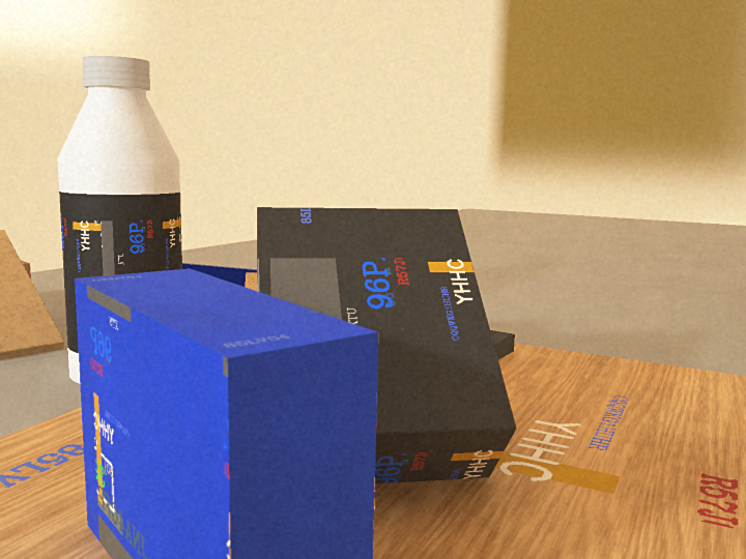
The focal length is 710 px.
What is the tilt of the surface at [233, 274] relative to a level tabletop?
approx. 90°
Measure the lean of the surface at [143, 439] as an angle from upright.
approx. 0°
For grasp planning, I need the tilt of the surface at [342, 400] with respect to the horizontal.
approx. 90°
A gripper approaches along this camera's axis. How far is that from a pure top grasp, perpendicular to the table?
approx. 80°
